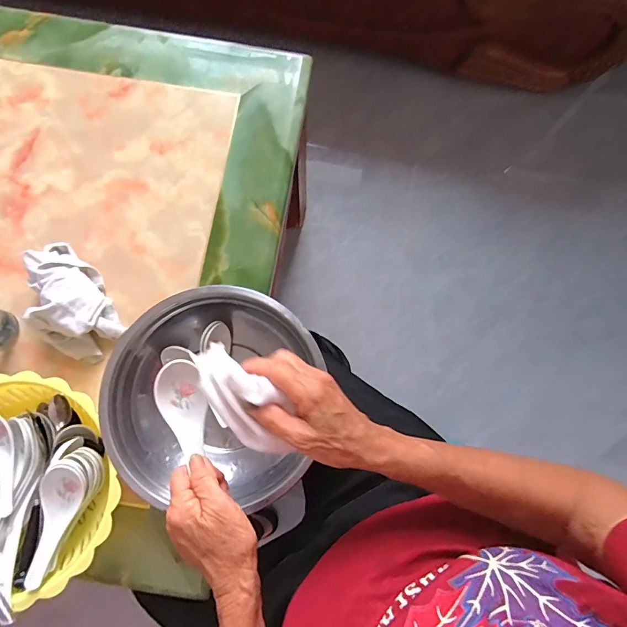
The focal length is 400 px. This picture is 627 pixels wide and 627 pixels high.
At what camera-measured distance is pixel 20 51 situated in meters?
0.62

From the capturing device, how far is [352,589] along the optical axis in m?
0.34

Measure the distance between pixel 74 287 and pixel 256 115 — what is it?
0.35 meters

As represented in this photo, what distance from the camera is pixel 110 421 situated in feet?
1.52

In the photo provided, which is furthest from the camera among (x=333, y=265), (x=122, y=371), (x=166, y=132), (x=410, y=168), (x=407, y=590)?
(x=410, y=168)

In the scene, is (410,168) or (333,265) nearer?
(333,265)

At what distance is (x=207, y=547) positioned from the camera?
0.31 metres

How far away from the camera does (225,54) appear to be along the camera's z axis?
62.4cm

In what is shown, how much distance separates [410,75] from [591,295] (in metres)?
0.83

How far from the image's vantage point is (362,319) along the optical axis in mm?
1020

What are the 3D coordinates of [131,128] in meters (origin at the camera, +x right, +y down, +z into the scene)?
(-0.271, -0.274, 0.596)

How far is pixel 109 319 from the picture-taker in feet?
1.77

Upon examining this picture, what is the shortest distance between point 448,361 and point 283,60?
2.352ft

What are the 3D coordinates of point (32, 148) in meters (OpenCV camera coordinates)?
(-0.418, -0.245, 0.596)

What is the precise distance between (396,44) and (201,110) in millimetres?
752

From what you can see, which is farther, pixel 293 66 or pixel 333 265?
pixel 333 265

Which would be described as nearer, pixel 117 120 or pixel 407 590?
pixel 407 590

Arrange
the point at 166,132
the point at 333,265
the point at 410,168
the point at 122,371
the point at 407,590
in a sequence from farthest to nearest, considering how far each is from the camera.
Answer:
the point at 410,168 → the point at 333,265 → the point at 166,132 → the point at 122,371 → the point at 407,590

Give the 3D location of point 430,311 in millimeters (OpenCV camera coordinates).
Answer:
(279, -6, 956)

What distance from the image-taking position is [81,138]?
596 millimetres

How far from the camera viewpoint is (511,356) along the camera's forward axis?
1367 millimetres

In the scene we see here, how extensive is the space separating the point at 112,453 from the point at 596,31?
1318 mm

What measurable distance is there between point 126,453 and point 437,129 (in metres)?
1.10
